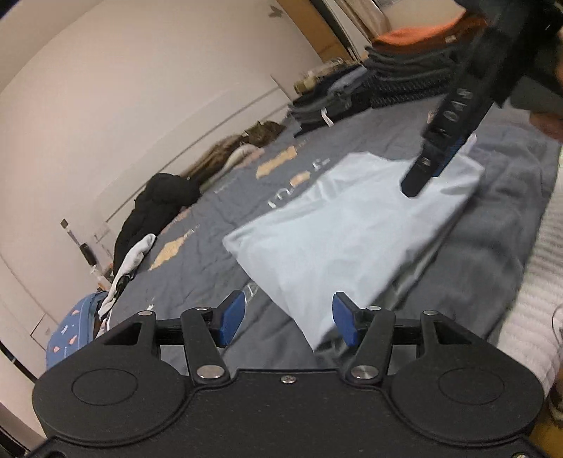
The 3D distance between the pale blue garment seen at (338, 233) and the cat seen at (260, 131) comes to 58 inches.
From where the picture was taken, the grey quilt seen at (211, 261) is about 22 inches away.
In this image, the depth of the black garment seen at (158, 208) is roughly 57 inches.
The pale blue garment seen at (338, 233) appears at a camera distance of 12 inches.
